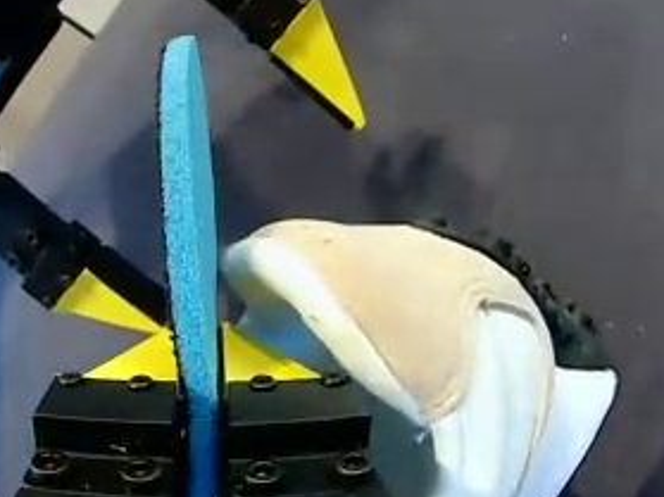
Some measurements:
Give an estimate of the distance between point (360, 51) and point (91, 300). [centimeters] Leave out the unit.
21.3
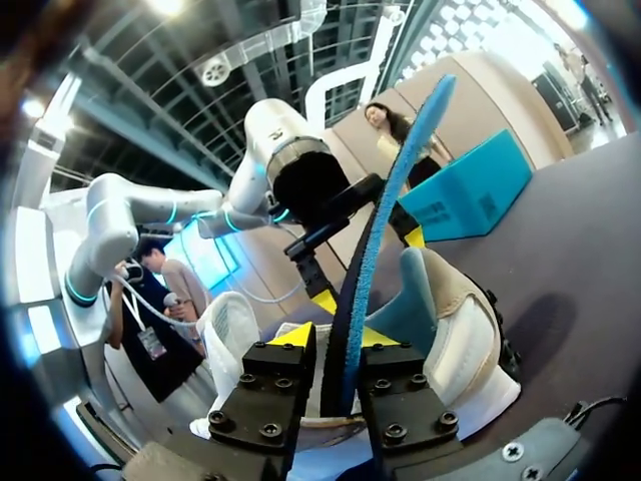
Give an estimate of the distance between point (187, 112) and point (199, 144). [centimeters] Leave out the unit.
110.7
